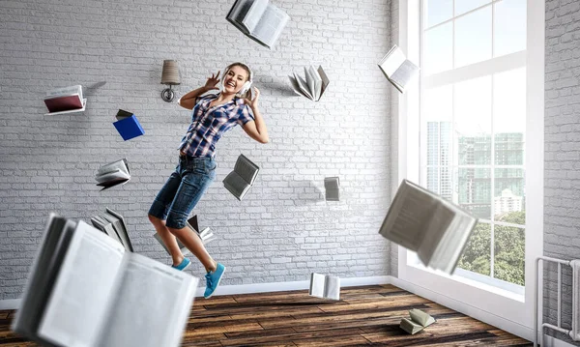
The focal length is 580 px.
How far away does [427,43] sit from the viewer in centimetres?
597

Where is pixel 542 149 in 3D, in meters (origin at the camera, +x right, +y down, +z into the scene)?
(1.82, -0.17, 4.20)

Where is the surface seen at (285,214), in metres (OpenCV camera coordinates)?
(-0.04, 0.42, 5.98)

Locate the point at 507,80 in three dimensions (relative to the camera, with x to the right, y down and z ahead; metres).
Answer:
(1.79, -0.77, 4.82)

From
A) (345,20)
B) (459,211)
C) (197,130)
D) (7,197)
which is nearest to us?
(459,211)

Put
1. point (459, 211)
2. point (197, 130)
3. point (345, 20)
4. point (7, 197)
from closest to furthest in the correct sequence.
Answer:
point (459, 211)
point (197, 130)
point (7, 197)
point (345, 20)

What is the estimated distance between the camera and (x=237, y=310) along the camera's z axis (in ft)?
16.8

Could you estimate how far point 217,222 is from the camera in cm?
575

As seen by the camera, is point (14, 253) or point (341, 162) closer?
point (14, 253)

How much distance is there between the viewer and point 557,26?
408 centimetres

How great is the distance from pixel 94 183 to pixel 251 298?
1.83 meters

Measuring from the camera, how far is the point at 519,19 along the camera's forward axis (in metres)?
4.74

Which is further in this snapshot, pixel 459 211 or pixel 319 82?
pixel 319 82

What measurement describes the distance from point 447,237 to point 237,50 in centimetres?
449

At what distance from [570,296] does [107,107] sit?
4.13 m

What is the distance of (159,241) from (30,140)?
1453 mm

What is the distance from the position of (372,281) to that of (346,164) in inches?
51.3

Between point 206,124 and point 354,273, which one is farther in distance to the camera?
point 354,273

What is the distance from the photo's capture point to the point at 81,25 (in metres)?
5.33

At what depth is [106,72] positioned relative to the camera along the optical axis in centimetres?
540

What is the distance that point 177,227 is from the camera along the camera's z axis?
386 cm

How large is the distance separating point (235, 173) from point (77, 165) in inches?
62.7

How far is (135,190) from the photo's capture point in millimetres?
5480
